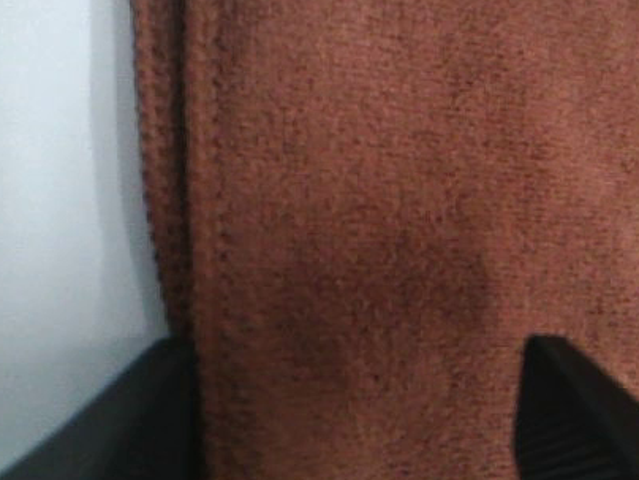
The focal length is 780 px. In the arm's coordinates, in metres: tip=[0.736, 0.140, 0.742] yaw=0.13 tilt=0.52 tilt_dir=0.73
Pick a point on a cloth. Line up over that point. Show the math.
Cloth: at (475, 97)
Spot straight below the gripper: (316, 367)
Offset right in the picture: about 0.034 m
Offset up in the picture: about 0.047 m
Picture right, in the arm's axes = (cos(yaw), sin(yaw)) = (cos(0.13), sin(0.13)) = (0.992, 0.130)
Picture up, in the arm's axes = (-sin(yaw), cos(yaw)) = (-0.130, 0.992)
Move = offset right * picture right + offset up * picture up = 0.034 * (0.992, 0.130) + 0.047 * (-0.130, 0.992) = (0.028, 0.051) m
Goal = tip + move = (0.736, 0.140) + (0.028, 0.051) = (0.764, 0.191) m
Length of the move = sqrt(0.028^2 + 0.051^2) = 0.058 m
Lined up to begin with (within 0.02 m)? 0.058 >= 0.02, so no
